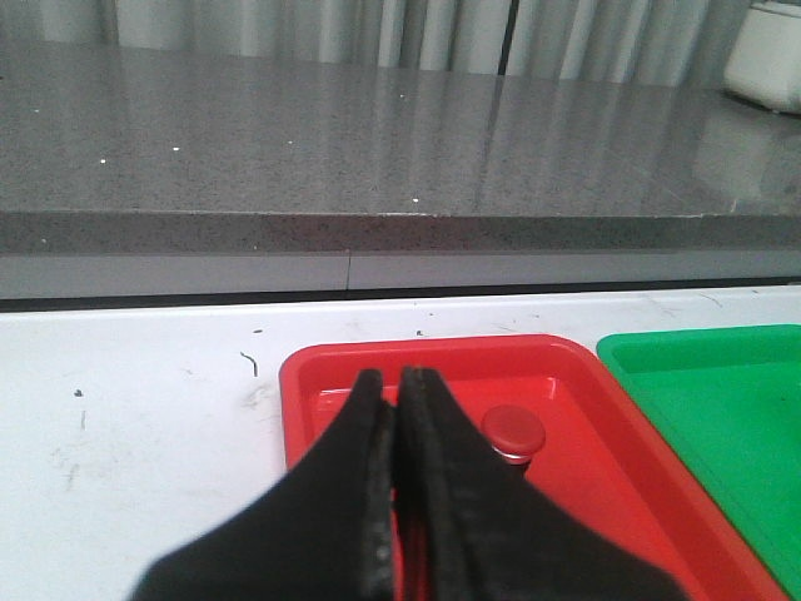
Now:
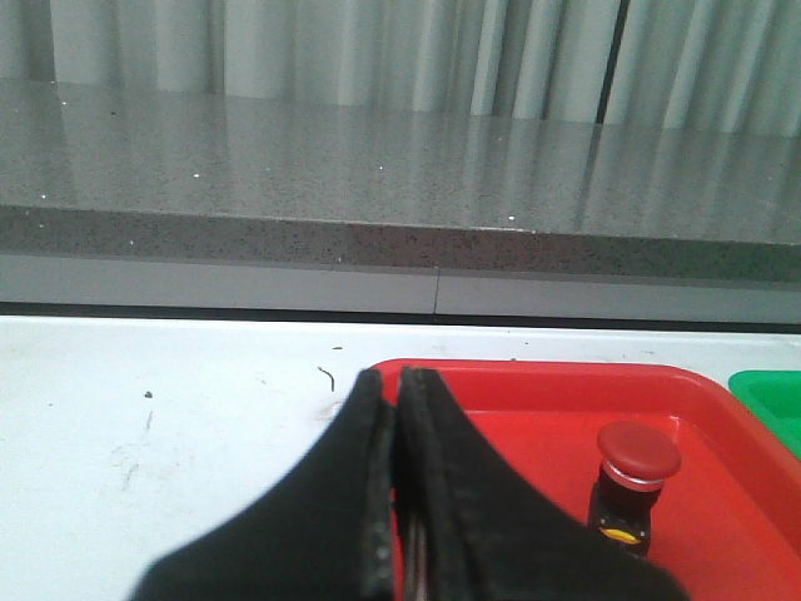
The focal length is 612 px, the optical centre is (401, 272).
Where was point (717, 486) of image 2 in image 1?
[582, 439]
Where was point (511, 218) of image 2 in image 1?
[415, 200]
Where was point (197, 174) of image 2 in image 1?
[102, 159]
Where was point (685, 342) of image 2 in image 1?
[566, 304]
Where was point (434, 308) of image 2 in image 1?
[346, 285]
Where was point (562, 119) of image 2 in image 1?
[466, 71]
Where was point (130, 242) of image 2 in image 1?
[43, 240]
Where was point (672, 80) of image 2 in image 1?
[569, 32]
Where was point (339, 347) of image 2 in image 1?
[259, 330]
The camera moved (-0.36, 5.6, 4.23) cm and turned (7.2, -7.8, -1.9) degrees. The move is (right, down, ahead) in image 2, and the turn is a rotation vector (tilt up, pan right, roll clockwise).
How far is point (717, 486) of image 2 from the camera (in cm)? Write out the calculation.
Same point in image 1: (582, 439)
Lens distortion: small
With the camera's turn undone = (582, 439) rotated by (-7.2, 7.8, 1.9) degrees = (680, 545)
Shift in y = 545 − 486 = 59 px
Pixels from centre = 545 − 272 = 273 px
Depth = (focal length × move down − pixels from centre × move ahead) / shift = (612 × 5.6 − 273 × 4.23) / 59 = (3427.2 − 1154.79) / 59 = 2272.41 / 59 = 38.5 cm
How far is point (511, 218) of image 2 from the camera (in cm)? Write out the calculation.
Same point in image 1: (415, 200)
Lens distortion: small
With the camera's turn undone = (415, 200) rotated by (-7.2, 7.8, 1.9) degrees = (500, 279)
Shift in y = 279 − 218 = 61 px
Pixels from centre = 279 − 272 = 7 px
Depth = (focal length × move down − pixels from centre × move ahead) / shift = (612 × 5.6 − 7 × 4.23) / 61 = (3427.2 − 29.61) / 61 = 3397.59 / 61 = 55.7 cm
